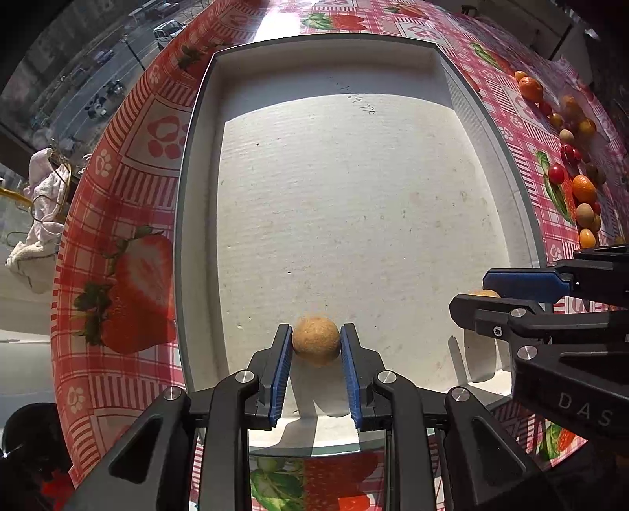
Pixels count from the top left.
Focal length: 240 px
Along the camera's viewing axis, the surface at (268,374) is 0.08 m out.
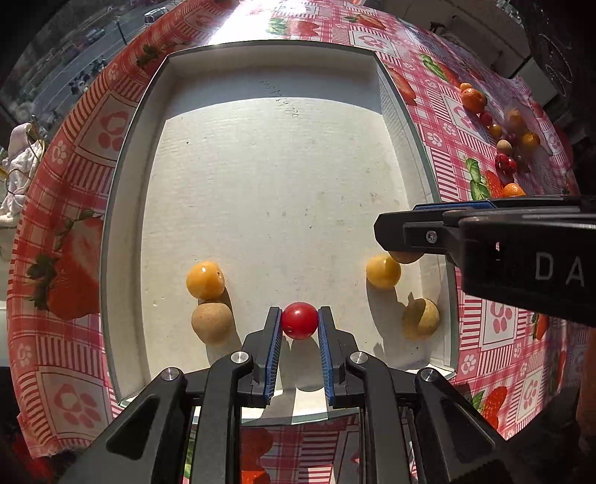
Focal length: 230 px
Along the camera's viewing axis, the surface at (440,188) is 0.17 m out.
